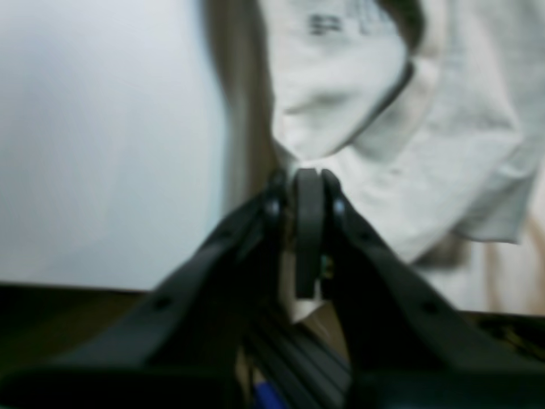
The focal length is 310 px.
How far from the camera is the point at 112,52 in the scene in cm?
13.0

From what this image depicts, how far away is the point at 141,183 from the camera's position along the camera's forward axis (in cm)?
13.8

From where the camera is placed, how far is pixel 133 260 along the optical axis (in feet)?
0.450

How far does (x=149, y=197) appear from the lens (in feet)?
0.456

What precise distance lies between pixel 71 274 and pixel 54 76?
7.7 centimetres

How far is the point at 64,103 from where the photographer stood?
0.125m

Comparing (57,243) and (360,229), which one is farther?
(57,243)

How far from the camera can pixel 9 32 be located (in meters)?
0.118

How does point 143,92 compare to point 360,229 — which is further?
point 143,92

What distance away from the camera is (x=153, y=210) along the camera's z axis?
14.0 cm

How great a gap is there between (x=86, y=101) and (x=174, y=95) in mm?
34

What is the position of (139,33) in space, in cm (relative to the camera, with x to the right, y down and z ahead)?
(-5.5, -7.2, 13.4)

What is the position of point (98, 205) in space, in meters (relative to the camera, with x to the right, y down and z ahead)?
(-0.071, 0.000, 0.132)

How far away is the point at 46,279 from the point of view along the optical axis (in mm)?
126

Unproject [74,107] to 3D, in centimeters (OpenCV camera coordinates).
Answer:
(-7.7, -3.8, 12.7)

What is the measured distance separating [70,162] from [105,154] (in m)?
0.013

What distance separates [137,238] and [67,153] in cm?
4.2

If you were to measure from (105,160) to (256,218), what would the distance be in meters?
0.076

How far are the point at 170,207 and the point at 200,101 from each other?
50 mm

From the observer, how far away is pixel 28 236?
0.406 feet
